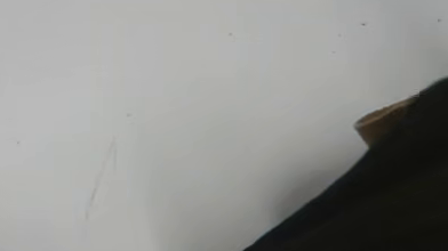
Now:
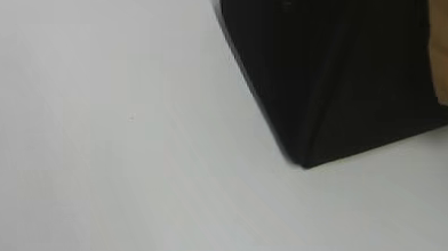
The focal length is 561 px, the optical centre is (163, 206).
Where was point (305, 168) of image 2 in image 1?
out of view
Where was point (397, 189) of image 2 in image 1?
out of view
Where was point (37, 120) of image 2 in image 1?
out of view
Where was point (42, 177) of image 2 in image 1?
out of view
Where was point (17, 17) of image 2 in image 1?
out of view
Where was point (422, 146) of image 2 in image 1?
out of view
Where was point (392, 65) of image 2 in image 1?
out of view
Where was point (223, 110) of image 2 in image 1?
out of view
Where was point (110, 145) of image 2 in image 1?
out of view
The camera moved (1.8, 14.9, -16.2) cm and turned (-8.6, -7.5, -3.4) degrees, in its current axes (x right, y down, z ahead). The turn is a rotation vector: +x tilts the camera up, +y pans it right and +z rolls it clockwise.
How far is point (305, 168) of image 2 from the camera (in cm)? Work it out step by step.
In image 1: out of view, so can't triangulate
Depth by eye ~ 36.1 cm
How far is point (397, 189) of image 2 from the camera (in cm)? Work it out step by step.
In image 1: out of view, so can't triangulate
Depth by eye ~ 36.3 cm
